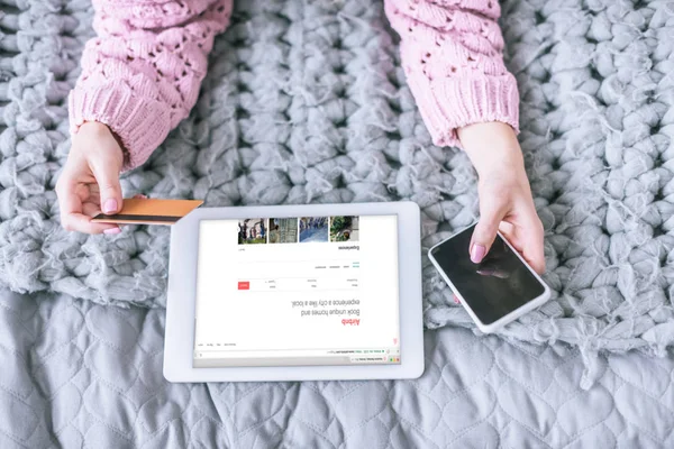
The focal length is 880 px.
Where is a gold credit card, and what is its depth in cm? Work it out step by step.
Position in the image: (149, 211)
Edge pixels: (91, 219), (202, 203)
Apparent size = √((202 − 91)² + (219 − 203)²) = 112 px
Real size ≈ 8.8 cm
Distance = focal length × real size ÷ apparent size = 880 × 8.8 ÷ 112 = 69.1 cm
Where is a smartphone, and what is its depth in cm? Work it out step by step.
Position in the image: (489, 281)
Edge pixels: (434, 246), (535, 308)
Apparent size = √((535 − 434)² + (308 − 246)²) = 119 px
Real size ≈ 9.3 cm
Distance = focal length × real size ÷ apparent size = 880 × 9.3 ÷ 119 = 68.8 cm
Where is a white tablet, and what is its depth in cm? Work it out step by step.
Position in the image: (294, 294)
Edge pixels: (169, 303), (420, 285)
Apparent size = √((420 − 169)² + (303 − 285)²) = 252 px
Real size ≈ 20.5 cm
Distance = focal length × real size ÷ apparent size = 880 × 20.5 ÷ 252 = 71.6 cm
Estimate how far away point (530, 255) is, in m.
0.699
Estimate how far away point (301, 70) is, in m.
0.804
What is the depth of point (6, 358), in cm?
70.5
